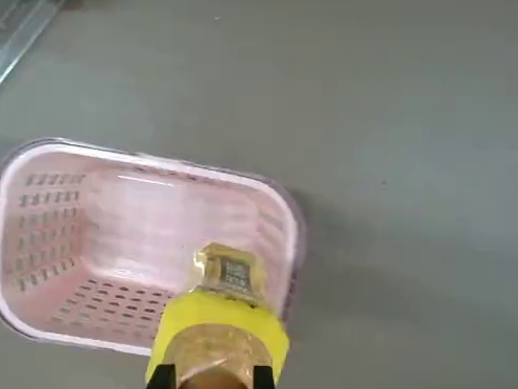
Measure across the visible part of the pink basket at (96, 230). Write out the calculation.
True span ≈ 19.5 cm
Edges: (124, 350), (158, 158)
Span in pixels = √((158 - 124)² + (350 - 158)²) = 195 px
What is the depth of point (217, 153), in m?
0.54
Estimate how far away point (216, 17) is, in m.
0.51
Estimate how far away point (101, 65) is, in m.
0.51
